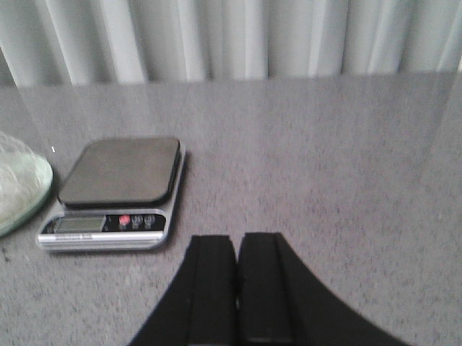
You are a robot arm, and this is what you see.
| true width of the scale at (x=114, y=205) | 5.6 inches |
